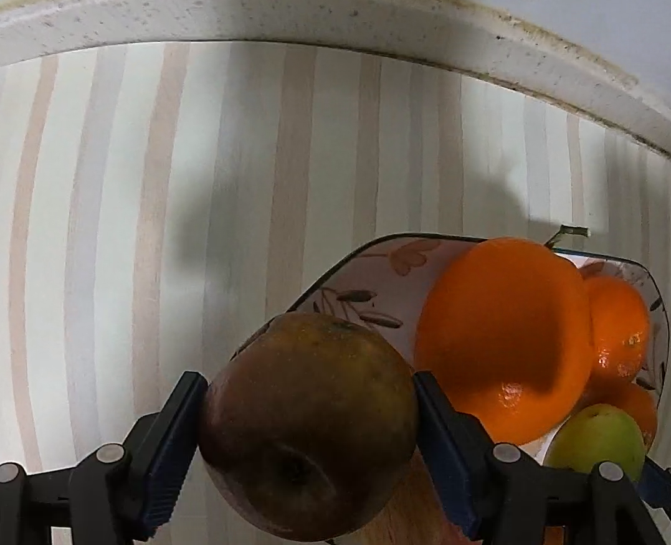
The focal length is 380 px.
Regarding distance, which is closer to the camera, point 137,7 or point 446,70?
point 137,7

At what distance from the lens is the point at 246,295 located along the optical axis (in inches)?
6.74

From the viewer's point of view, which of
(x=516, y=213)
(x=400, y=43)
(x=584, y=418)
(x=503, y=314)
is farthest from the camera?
(x=516, y=213)

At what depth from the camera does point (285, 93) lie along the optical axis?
17.2 centimetres

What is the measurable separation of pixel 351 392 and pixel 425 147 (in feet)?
0.461

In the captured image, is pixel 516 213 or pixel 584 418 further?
pixel 516 213

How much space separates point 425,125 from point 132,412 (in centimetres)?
20.9

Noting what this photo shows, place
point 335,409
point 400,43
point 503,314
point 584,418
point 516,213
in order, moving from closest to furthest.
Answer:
1. point 335,409
2. point 503,314
3. point 584,418
4. point 400,43
5. point 516,213

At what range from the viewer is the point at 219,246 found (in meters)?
0.169

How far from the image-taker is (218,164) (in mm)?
167

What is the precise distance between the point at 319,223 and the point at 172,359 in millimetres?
95

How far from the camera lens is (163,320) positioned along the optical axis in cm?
16.4

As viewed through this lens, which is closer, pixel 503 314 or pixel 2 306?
pixel 503 314

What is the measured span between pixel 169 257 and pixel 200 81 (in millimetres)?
89

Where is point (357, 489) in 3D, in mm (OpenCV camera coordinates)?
(6, 54, 84)

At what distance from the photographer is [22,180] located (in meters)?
0.147

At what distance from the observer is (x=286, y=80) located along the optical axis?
172 millimetres

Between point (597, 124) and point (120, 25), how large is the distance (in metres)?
0.299

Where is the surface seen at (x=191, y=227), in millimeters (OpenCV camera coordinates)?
(-66, -21, 166)

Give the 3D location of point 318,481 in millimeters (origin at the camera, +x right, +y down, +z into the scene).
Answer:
(-3, 51, 84)

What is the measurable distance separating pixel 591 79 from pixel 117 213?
0.269m

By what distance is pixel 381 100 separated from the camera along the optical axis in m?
0.180

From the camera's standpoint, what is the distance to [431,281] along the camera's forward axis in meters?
0.171
